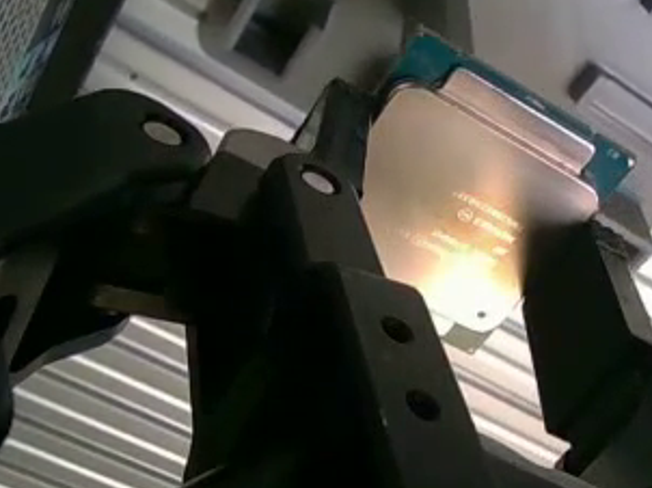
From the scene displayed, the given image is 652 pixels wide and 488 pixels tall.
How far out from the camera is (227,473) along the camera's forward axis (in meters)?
0.077

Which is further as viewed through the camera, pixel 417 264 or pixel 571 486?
pixel 417 264

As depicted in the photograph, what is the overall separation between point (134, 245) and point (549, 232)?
2.78 inches

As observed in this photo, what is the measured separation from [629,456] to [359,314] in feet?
0.142

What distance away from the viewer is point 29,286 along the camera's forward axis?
9.1 cm

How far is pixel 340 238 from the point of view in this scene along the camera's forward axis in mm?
99

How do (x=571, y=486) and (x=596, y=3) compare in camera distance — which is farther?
(x=596, y=3)

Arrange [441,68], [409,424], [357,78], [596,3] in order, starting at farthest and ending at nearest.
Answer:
1. [357,78]
2. [596,3]
3. [441,68]
4. [409,424]

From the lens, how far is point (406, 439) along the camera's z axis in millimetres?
73

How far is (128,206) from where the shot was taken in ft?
0.327

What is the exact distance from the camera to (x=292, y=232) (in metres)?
0.099

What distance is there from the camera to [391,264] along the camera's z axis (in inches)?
5.90

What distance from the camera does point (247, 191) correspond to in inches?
4.44

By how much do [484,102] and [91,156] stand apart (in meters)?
0.064

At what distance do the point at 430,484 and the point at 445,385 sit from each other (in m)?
0.014

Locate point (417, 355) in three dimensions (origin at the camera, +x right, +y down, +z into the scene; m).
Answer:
(0.009, 0.011, 0.084)

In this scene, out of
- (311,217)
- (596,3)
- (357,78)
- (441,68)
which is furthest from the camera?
(357,78)

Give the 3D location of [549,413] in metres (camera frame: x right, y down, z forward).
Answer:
(0.035, 0.026, 0.130)

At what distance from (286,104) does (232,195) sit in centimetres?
27.2

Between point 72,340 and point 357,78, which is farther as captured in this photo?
point 357,78

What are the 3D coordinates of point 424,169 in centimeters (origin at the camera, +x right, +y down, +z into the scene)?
(1.6, -1.2, 13.7)

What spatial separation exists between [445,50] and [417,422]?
7.5 cm

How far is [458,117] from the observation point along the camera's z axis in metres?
0.134
